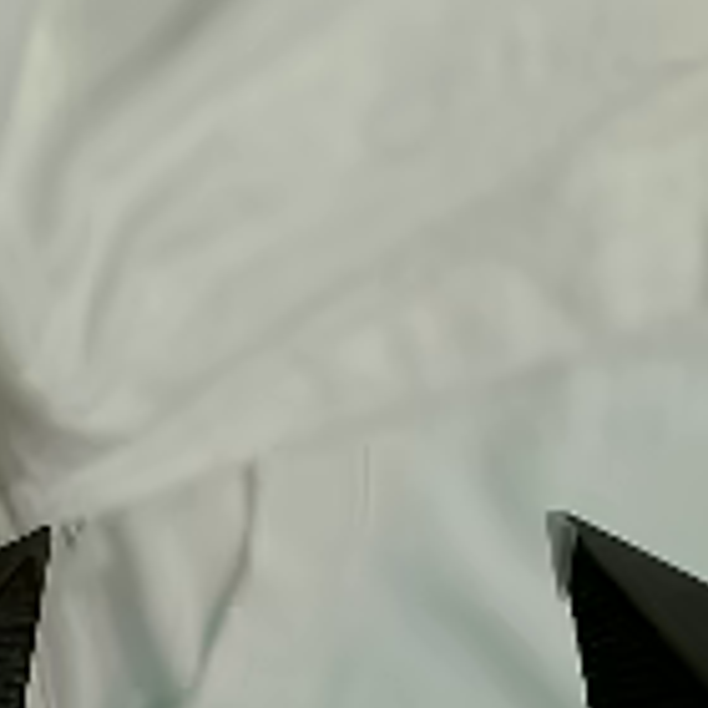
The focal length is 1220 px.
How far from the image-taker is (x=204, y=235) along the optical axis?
26.1 centimetres

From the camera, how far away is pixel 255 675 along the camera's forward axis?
0.923 feet

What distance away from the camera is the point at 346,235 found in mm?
274

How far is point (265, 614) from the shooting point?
27.9 centimetres

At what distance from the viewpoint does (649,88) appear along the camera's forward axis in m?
0.299

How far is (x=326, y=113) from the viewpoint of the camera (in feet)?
0.875

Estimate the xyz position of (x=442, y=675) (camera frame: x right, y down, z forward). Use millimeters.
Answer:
(22, 80, 303)

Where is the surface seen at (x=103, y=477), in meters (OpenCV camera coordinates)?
(-0.053, 0.026, 0.257)

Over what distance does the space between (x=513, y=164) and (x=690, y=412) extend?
0.085 meters

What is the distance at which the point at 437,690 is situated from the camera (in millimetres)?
303

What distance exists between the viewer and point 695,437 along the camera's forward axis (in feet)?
1.059

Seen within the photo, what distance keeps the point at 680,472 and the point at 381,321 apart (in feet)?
0.321

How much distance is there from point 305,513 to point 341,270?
0.185ft

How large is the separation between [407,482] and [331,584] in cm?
3.0

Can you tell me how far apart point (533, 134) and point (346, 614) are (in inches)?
4.79

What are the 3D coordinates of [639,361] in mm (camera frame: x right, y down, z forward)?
(72, 2, 310)

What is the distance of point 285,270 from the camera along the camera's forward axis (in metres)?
0.270
